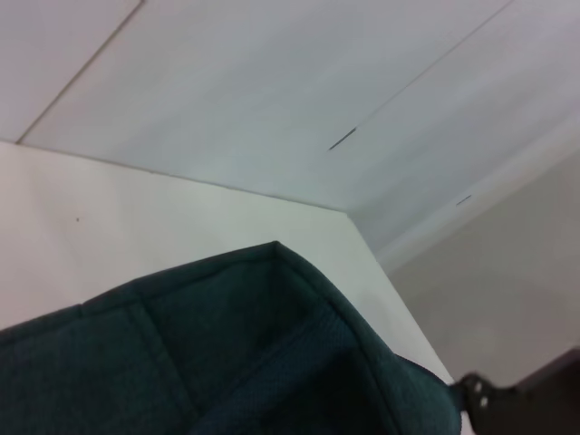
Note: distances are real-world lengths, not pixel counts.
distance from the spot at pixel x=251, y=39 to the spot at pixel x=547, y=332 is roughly 119.1 centimeters
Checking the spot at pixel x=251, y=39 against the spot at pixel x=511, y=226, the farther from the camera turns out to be the spot at pixel x=511, y=226.
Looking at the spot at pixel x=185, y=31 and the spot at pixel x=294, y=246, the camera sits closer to the spot at pixel x=185, y=31.
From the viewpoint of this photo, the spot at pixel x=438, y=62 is 62.3 centimeters away.
